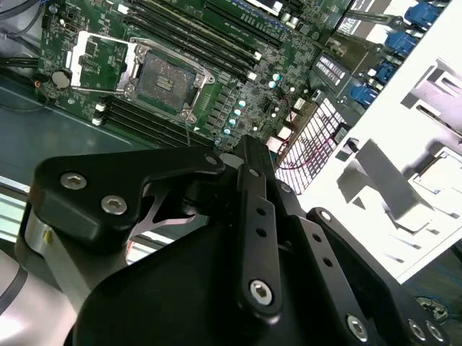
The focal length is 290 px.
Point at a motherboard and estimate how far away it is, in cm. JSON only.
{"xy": [161, 72], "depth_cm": 32.9}
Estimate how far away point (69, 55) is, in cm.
27.4
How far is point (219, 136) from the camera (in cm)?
37.2
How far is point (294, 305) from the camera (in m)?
0.073
